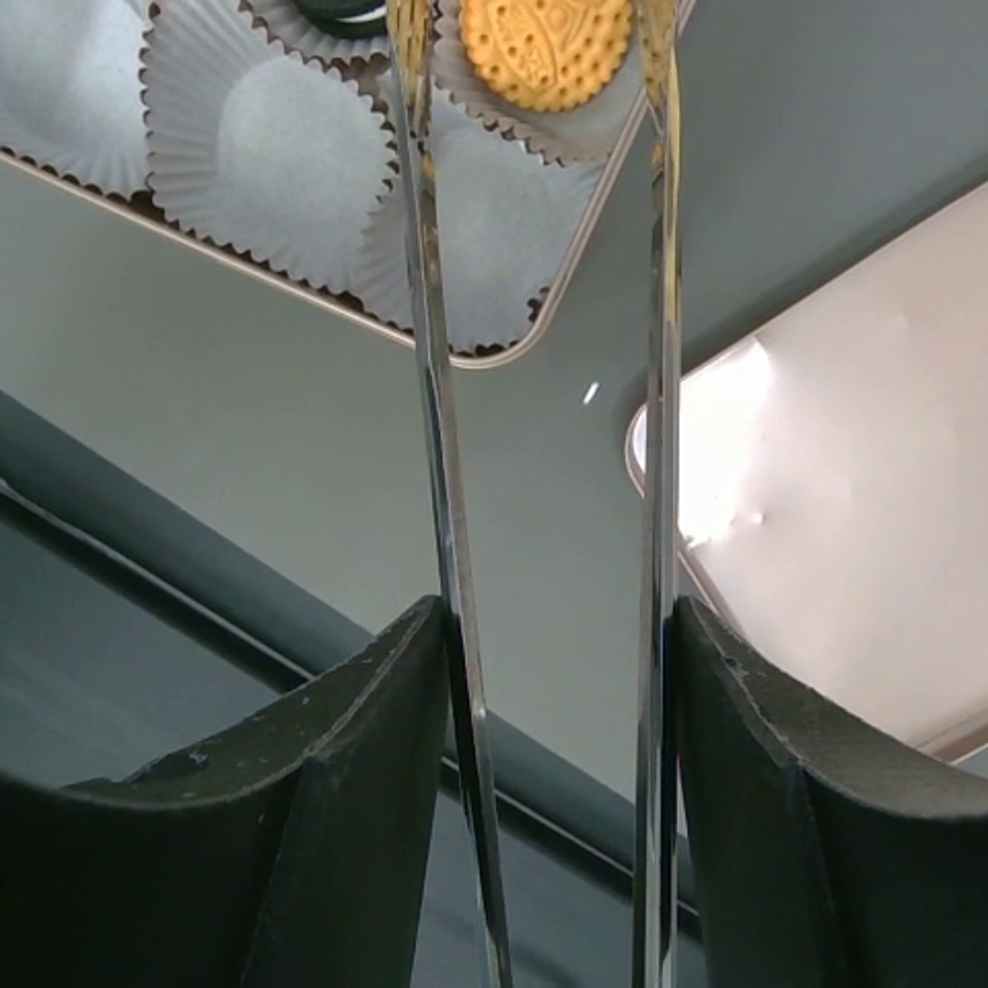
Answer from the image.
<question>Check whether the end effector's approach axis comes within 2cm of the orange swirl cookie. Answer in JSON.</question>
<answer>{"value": false}</answer>
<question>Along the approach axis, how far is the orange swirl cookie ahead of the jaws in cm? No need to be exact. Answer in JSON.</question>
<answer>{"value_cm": 16}</answer>
